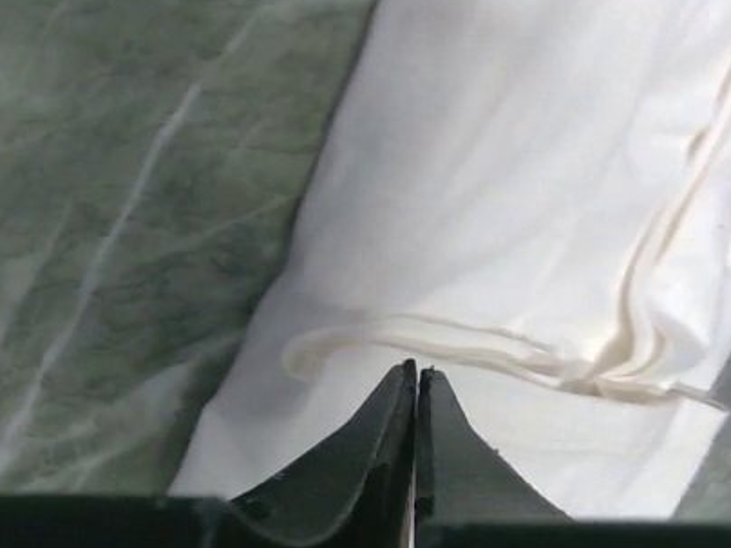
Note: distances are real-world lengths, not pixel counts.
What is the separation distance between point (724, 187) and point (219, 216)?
0.184m

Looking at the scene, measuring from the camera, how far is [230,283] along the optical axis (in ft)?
0.582

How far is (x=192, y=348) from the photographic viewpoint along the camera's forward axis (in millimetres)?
179

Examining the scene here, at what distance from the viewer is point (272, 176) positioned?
0.172 meters

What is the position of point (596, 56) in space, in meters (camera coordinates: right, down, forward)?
(0.065, -0.062, 0.197)

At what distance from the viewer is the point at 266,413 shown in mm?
185

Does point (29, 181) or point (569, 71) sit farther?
point (569, 71)

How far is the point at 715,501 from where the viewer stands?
39.0 centimetres

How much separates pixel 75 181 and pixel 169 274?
29 millimetres

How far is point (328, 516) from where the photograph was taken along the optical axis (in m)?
0.073

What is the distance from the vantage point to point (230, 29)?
154mm

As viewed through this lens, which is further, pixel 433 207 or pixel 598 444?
pixel 598 444

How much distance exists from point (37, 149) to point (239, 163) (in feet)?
0.134

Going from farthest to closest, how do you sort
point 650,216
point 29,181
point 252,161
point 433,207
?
point 650,216 → point 433,207 → point 252,161 → point 29,181

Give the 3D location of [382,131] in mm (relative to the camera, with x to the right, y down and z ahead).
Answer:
(5, -35, 178)

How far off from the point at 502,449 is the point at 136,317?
127mm

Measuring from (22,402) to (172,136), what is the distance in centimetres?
6.7

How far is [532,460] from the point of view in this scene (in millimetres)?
242

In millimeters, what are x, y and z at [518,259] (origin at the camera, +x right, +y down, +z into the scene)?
(46, -4, 210)

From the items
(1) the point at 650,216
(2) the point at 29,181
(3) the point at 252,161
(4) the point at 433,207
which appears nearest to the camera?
(2) the point at 29,181

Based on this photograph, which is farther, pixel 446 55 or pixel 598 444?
pixel 598 444

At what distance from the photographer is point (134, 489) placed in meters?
0.186

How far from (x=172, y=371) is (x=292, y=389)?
0.097ft
